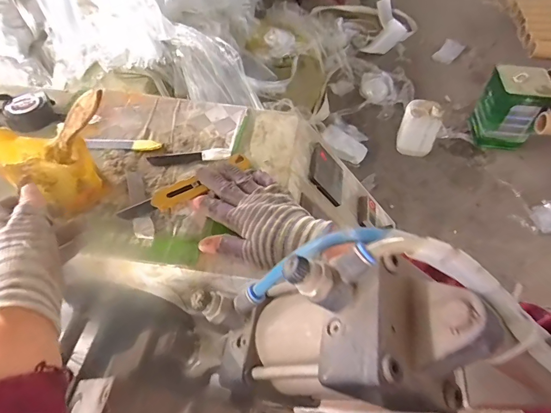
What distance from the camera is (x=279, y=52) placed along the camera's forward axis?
6.457 ft

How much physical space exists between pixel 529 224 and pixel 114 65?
78.00 inches

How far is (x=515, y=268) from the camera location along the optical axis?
1.70 metres

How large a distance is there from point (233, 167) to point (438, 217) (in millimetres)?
1708

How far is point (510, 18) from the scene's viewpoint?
6.708ft

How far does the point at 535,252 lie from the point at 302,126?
156.3cm

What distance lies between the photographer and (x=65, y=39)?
5.655 feet

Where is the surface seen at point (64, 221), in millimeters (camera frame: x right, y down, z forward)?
(-241, 17, 425)

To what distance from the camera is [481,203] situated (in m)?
1.70

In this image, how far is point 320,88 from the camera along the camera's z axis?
2080 mm

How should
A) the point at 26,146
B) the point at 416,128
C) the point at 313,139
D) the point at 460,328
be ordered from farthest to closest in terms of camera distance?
the point at 416,128 > the point at 313,139 > the point at 26,146 > the point at 460,328

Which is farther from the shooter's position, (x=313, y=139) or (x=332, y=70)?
(x=332, y=70)

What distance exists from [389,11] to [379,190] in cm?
119.3

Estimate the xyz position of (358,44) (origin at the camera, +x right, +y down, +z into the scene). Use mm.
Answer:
(510, -999, 2258)

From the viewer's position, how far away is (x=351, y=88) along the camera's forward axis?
7.092ft

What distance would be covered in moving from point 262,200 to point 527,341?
278mm

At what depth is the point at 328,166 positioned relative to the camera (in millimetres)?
546

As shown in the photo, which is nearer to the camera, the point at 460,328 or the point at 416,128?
the point at 460,328

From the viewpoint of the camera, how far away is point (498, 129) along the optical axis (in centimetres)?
182.5

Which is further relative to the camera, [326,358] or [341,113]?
[341,113]

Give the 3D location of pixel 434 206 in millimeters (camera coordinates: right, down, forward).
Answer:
(829, 1, 1896)

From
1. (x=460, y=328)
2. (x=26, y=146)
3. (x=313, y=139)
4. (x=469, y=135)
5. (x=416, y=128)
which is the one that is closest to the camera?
(x=460, y=328)

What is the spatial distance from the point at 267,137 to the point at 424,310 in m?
0.37
